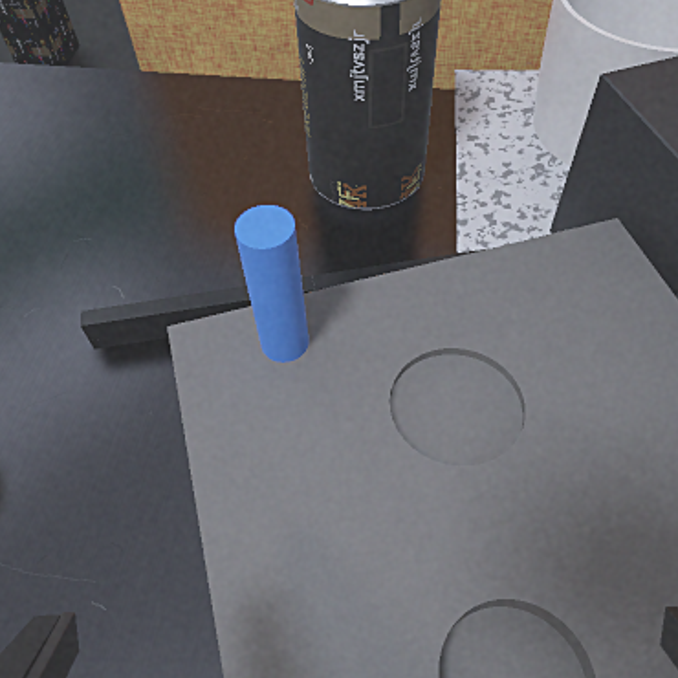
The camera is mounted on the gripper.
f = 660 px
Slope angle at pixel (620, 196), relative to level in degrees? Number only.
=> 90
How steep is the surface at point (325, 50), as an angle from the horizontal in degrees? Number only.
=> 90
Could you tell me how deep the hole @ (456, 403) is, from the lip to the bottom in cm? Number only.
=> 0.4
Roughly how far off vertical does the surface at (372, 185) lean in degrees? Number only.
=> 0
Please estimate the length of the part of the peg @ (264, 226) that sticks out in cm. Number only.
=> 6.2
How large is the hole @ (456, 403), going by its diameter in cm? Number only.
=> 4.7
